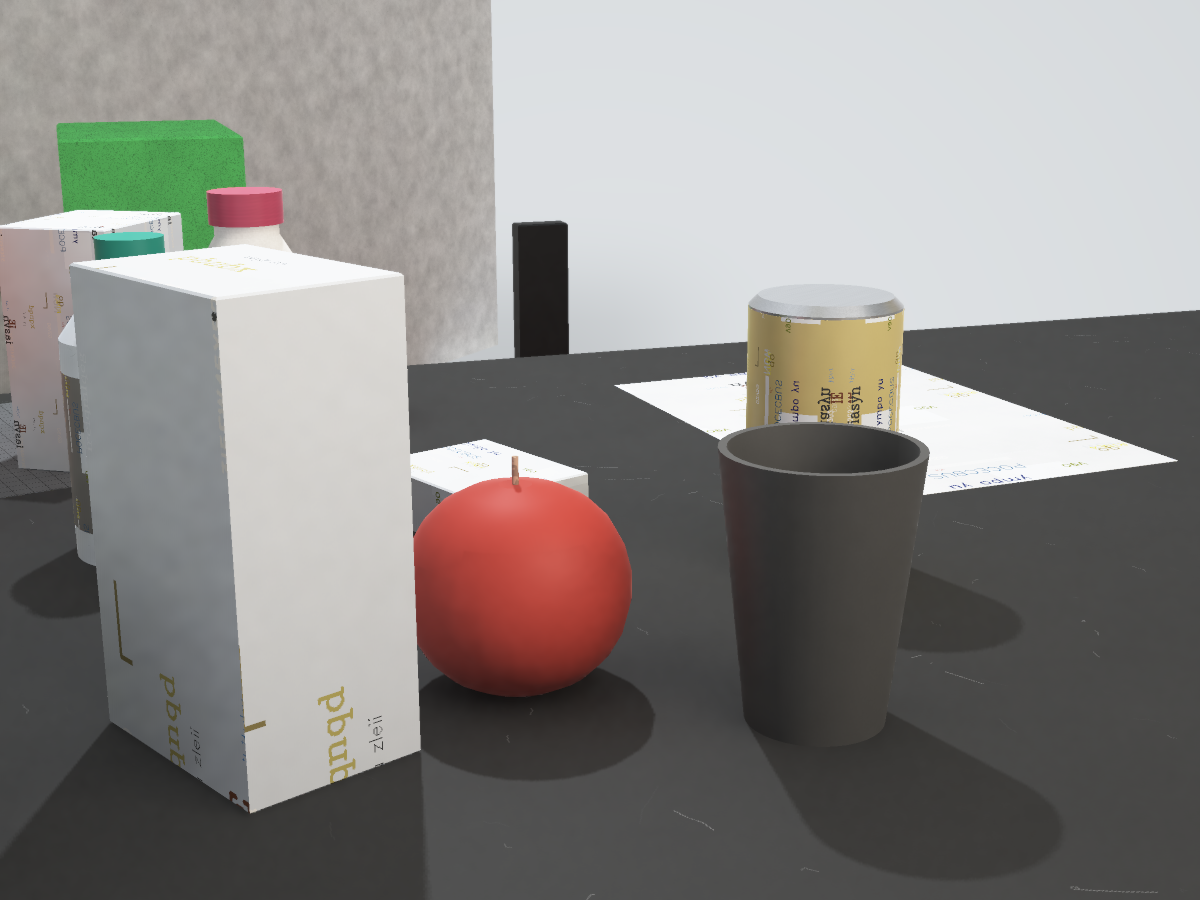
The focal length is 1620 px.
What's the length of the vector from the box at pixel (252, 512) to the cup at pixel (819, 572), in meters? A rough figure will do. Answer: Approximately 0.18 metres.
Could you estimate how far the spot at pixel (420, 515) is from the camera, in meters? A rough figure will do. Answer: Approximately 0.76 metres.
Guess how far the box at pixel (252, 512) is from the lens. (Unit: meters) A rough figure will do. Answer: Approximately 0.48 metres.
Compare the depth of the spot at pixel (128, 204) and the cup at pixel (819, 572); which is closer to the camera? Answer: The cup at pixel (819, 572).
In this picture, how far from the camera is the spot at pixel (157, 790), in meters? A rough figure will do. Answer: Approximately 0.51 metres.
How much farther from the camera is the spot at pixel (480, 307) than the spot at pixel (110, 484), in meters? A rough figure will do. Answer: Approximately 5.38 metres.
